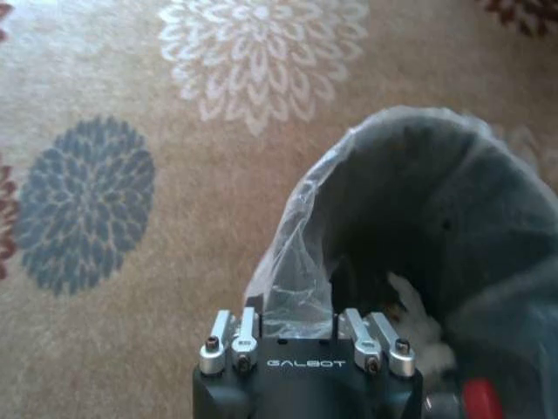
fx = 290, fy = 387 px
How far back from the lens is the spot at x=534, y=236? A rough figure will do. 22 centimetres.
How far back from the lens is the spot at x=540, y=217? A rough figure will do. 22 centimetres.
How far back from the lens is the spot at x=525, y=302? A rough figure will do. 22 centimetres.
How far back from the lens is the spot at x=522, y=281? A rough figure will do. 22 centimetres.
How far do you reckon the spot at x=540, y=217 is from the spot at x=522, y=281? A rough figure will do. 4 centimetres.
